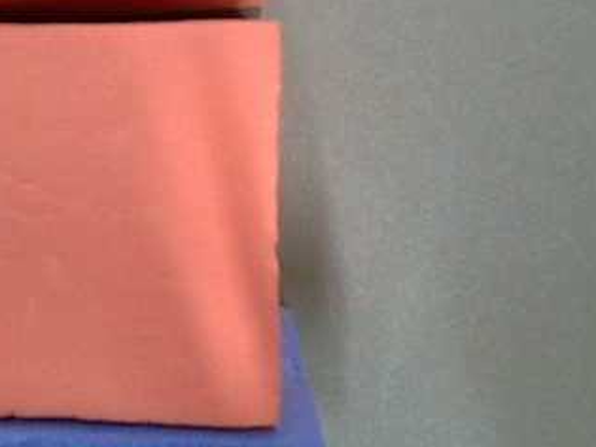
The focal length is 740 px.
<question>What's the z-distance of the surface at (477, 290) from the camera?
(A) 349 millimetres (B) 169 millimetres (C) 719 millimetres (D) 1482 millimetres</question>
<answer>(B)</answer>
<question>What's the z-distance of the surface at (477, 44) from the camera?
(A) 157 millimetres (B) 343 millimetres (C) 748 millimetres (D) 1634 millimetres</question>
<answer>(A)</answer>
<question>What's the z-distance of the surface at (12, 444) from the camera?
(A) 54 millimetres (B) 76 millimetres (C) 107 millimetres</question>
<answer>(C)</answer>
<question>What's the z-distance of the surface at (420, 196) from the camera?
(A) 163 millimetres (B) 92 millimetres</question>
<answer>(A)</answer>
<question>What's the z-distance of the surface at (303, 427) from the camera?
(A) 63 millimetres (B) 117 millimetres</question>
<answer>(B)</answer>
